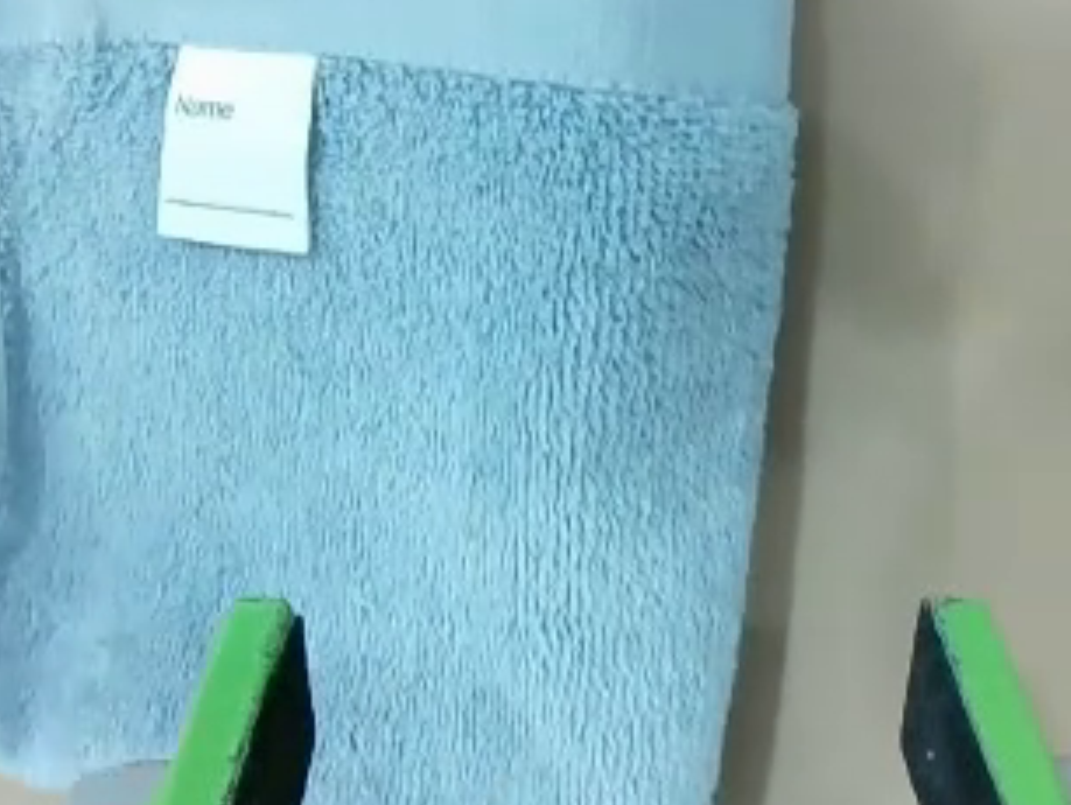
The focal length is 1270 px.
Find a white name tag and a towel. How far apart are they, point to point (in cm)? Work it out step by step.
White name tag: at (239, 110), depth ≈ 20.2 cm
Towel: at (467, 425), depth ≈ 18.9 cm
Gap in the image plane ≈ 6.3 cm
Depth gap = 20.2 - 18.9 = 1.3 cm
Total distance = √(gap in the image plane² + depth gap²) = √(6.3² + 1.3²) = 6.4 cm
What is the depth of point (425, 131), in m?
0.183
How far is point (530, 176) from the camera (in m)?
0.174
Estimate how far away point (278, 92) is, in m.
0.198
